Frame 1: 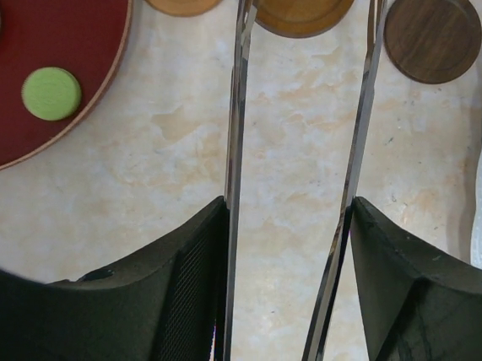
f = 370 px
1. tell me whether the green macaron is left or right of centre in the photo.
Left.
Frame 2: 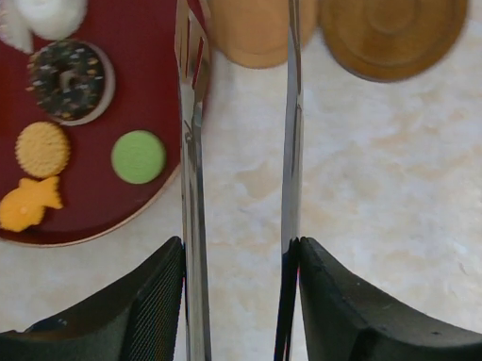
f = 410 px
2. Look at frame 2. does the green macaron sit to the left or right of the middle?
Left.
